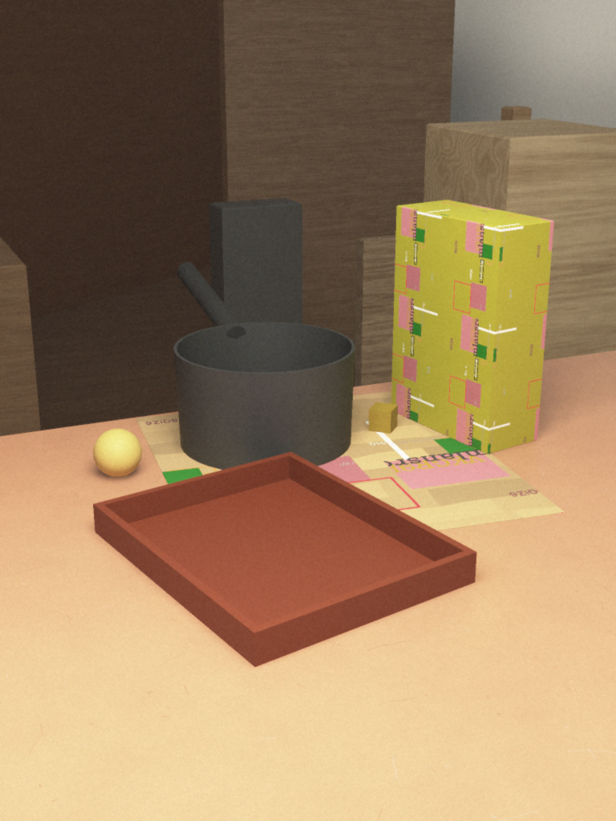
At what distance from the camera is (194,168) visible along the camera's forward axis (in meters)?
5.241

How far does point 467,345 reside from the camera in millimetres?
1014

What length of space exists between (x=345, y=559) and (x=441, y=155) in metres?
1.548

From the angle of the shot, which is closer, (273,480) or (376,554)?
(376,554)

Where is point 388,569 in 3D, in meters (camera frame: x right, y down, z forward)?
(0.059, 0.117, 0.801)

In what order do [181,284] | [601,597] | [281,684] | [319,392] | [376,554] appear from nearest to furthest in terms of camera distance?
[281,684] < [601,597] < [376,554] < [319,392] < [181,284]

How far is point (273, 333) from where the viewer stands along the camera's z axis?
1.103 meters

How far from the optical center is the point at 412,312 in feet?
3.515

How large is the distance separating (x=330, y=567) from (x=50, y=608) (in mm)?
202

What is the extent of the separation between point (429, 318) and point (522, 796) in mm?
561

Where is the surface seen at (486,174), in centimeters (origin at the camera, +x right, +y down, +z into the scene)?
(33.9, -44.8, 206.8)

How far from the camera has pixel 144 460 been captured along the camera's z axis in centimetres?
100.8

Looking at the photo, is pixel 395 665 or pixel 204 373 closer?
pixel 395 665

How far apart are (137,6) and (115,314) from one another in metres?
1.350

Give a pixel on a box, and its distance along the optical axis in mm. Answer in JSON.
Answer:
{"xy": [470, 321], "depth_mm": 1004}

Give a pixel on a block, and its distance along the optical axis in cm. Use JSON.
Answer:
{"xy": [382, 418], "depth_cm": 106.8}

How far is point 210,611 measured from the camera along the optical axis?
722mm

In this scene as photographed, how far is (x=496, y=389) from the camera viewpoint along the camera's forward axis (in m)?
1.002

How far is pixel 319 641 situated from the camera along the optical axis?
71.3cm
